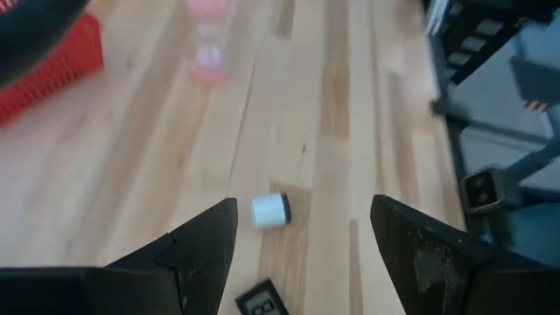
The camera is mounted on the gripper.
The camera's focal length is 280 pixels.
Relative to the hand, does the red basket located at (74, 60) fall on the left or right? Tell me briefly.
Should be left.
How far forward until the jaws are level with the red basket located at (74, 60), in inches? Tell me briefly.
About 8.3 in, forward only.
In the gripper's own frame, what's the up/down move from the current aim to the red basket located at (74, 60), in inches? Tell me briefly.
2.1 in up in the wrist view.
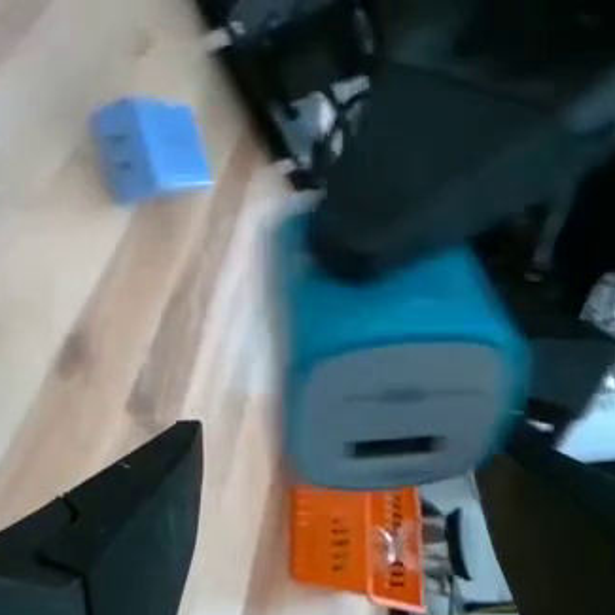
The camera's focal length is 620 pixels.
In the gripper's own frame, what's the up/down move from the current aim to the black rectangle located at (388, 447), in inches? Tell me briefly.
0.6 in up in the wrist view.
